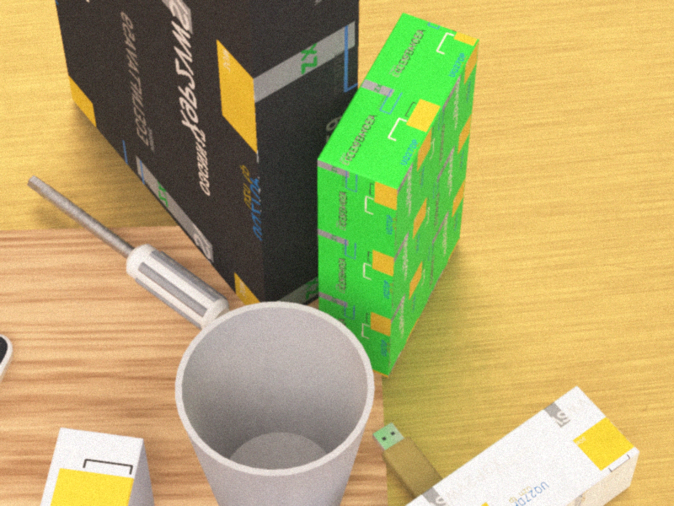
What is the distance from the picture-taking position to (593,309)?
103.3 centimetres

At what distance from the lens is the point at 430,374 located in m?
1.011

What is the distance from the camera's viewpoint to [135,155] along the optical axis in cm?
106.0

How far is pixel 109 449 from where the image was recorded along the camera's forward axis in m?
0.888

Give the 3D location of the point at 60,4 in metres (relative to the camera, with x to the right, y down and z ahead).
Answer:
(-0.145, -0.130, 1.031)

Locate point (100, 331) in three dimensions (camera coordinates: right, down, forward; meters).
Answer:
(-0.123, 0.041, 1.023)

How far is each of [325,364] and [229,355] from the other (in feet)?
0.150

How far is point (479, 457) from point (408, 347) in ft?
0.322

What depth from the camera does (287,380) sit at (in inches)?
37.56

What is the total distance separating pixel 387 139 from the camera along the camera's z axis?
882mm

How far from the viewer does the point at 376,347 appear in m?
0.988

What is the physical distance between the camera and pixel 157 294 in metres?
1.023

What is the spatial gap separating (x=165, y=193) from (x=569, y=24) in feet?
0.867

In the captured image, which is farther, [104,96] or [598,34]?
[598,34]

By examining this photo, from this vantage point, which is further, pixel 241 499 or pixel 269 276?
pixel 269 276

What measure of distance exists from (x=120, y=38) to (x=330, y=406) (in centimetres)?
21.1

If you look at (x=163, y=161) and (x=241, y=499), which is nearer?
(x=241, y=499)

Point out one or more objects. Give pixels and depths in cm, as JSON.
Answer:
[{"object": "screwdriver", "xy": [148, 266], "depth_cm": 102.2}, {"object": "box", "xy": [396, 185], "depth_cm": 86.8}]
